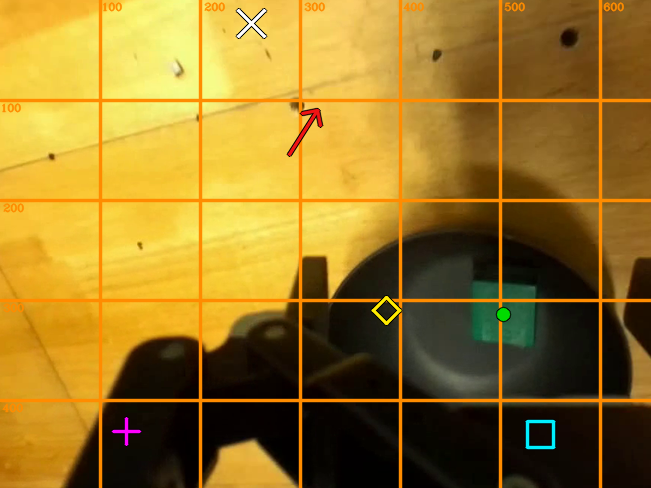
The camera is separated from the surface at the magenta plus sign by 8.9 cm.
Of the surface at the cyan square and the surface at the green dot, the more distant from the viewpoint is the surface at the green dot.
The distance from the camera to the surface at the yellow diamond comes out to 36.9 cm.
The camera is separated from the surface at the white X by 35.2 cm.
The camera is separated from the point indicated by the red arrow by 35.5 cm.
